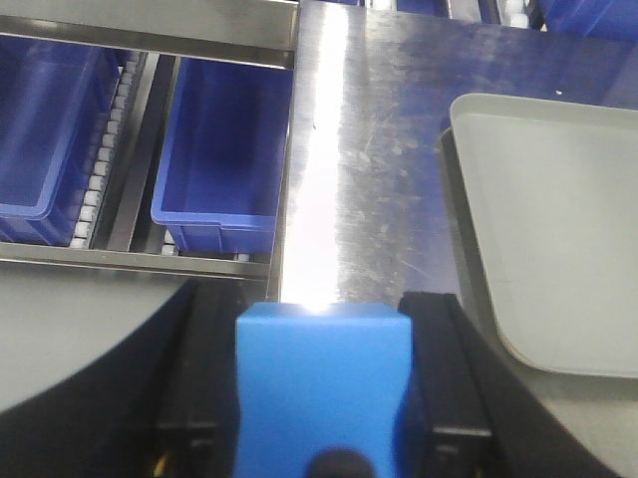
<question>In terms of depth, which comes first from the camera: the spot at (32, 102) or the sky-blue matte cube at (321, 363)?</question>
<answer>sky-blue matte cube at (321, 363)</answer>
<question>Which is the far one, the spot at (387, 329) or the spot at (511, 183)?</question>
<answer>spot at (511, 183)</answer>
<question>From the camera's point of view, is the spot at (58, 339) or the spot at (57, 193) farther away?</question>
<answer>spot at (58, 339)</answer>
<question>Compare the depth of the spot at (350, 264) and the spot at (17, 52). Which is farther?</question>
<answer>spot at (17, 52)</answer>
